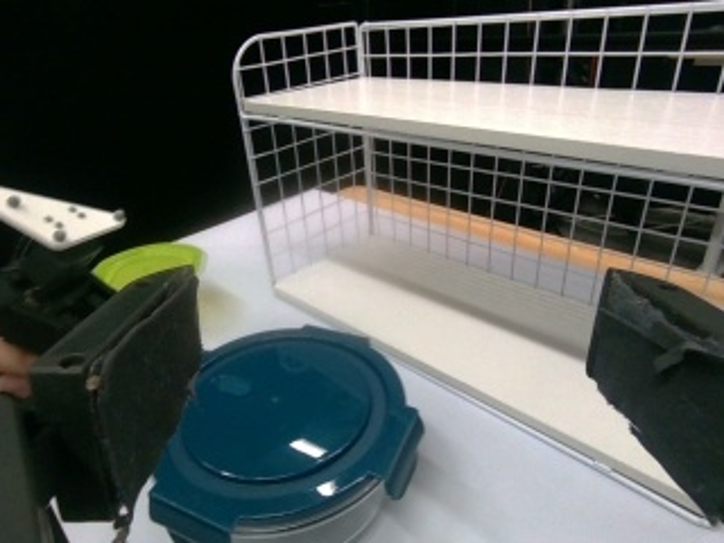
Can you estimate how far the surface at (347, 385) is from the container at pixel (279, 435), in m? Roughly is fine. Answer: 0.05 m.
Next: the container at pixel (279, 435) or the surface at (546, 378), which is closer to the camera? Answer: The container at pixel (279, 435).
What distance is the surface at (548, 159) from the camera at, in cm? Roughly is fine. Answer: 26 cm.
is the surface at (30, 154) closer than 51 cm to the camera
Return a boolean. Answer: False
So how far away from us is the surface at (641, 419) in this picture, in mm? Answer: 80 mm.
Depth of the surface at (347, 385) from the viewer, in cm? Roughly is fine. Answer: 29 cm.
